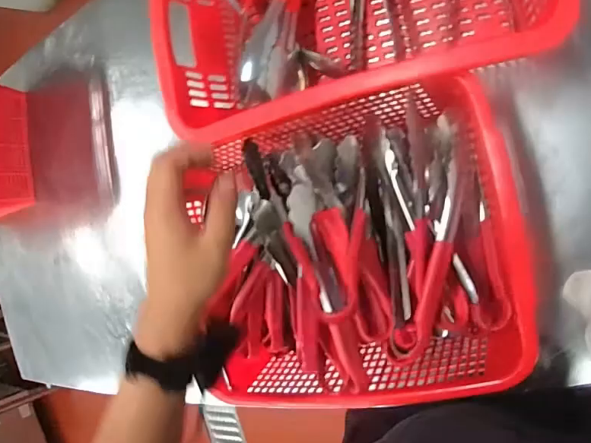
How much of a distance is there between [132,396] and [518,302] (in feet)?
1.179

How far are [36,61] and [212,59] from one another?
0.632m

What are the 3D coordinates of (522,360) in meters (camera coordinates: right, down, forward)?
(0.222, 0.142, 0.412)

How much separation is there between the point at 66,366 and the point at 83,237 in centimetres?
35.0

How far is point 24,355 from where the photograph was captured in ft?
3.563

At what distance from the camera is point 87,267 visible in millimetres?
890

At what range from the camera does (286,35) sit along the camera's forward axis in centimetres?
54.7

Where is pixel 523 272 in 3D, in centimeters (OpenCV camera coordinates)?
(21.8, 5.2, 41.2)

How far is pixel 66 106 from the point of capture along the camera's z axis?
0.899 metres

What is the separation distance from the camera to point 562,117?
46.7cm

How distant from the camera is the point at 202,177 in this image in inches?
24.80

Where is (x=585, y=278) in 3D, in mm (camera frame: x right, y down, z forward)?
(324, 68, 452)

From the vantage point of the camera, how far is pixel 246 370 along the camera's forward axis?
0.599m

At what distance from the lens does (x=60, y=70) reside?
0.910 m

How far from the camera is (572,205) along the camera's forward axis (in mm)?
475
